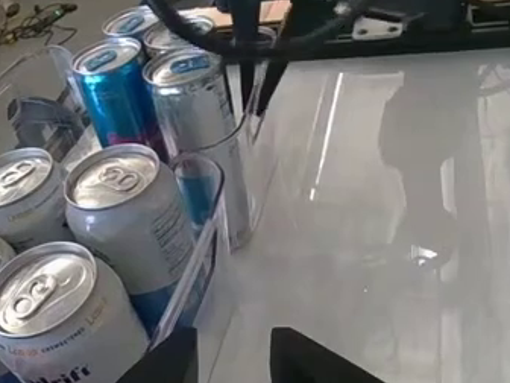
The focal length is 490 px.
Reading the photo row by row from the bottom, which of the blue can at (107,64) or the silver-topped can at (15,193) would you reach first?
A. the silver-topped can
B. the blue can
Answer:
A
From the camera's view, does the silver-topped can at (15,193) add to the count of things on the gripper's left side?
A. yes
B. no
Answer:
A
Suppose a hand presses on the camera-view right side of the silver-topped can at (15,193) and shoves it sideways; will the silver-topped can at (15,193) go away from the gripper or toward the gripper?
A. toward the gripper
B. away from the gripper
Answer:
B
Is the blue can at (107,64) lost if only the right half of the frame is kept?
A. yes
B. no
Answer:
A
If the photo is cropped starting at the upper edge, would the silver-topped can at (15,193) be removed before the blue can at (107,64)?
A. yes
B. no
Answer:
B
